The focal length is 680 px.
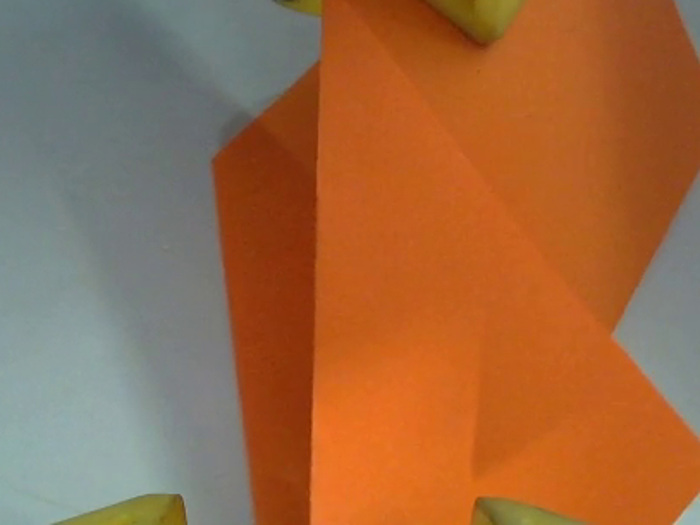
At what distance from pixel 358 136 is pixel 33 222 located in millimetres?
81

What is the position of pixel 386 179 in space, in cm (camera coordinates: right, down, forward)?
(0.6, -1.3, 10.9)

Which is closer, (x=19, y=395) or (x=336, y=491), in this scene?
(x=336, y=491)

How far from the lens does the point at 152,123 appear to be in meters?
0.162

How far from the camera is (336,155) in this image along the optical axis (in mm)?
104

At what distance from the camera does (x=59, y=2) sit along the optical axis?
0.174 meters

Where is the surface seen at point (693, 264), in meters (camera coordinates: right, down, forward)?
(0.086, 0.001, 0.173)

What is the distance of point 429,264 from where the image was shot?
0.113 meters

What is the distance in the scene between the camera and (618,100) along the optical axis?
0.151 metres

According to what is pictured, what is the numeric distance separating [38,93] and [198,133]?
1.55 inches

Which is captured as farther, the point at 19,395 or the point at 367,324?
the point at 19,395

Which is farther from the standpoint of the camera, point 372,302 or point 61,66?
point 61,66

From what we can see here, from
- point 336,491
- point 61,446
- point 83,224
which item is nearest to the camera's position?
point 336,491

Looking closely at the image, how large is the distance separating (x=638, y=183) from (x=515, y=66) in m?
0.054

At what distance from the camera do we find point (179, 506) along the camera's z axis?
8.8cm

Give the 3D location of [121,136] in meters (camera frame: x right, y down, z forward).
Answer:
(-0.054, -0.030, 0.159)

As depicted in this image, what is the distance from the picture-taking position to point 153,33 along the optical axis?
0.175 m

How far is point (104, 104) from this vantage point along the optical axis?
16.2cm

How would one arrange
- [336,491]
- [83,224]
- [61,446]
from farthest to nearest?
[83,224], [61,446], [336,491]

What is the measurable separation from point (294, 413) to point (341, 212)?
5.0cm

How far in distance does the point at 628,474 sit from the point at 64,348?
0.384ft

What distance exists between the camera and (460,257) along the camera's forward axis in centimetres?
11.7
